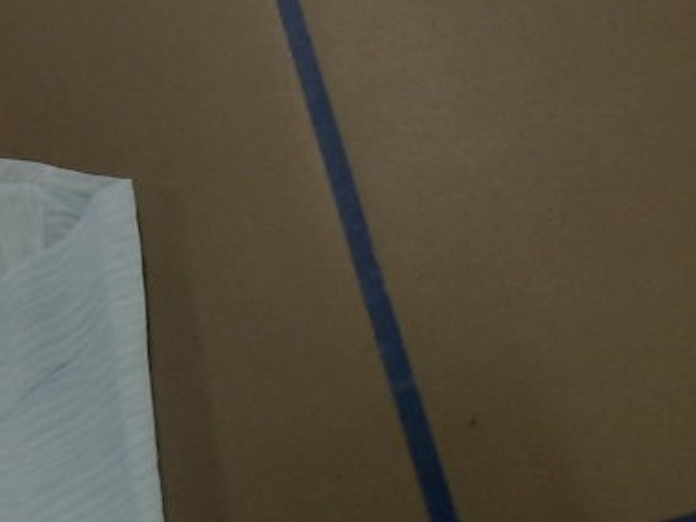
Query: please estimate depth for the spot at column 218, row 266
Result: about 356 millimeters
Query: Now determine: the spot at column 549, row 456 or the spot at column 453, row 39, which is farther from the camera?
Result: the spot at column 453, row 39
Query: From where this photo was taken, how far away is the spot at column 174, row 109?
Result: about 381 millimeters
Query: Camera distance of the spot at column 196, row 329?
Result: about 349 millimeters
